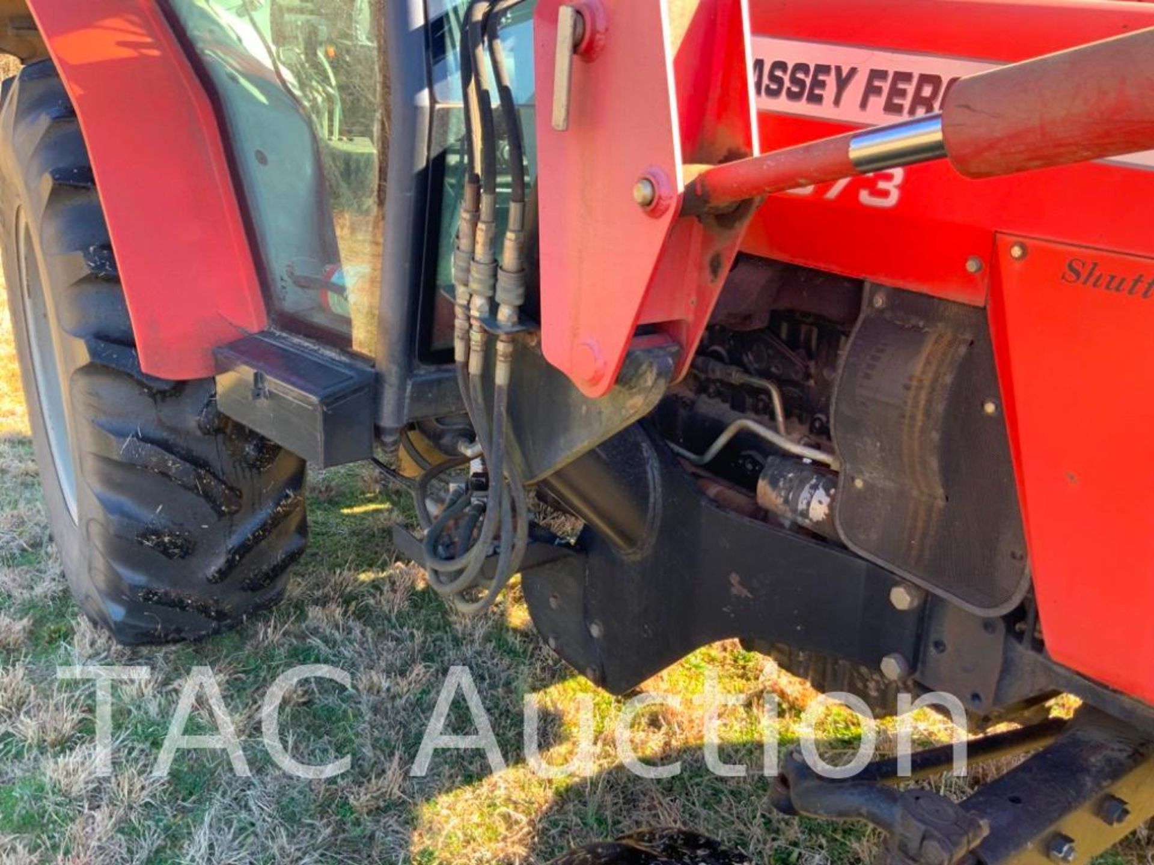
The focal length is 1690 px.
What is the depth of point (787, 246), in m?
1.98
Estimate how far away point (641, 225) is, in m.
1.75
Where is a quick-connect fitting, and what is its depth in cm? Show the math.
Pixel: (464, 265)
Endpoints: (457, 362), (471, 180)
Span in pixels = √((471 - 457)² + (362 - 180)²) = 183 px
Real span ≈ 21.0 cm
Distance = focal length · real span / span in pixels = 1690 · 21.0 / 183 = 193.9 cm
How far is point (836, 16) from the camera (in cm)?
191.6
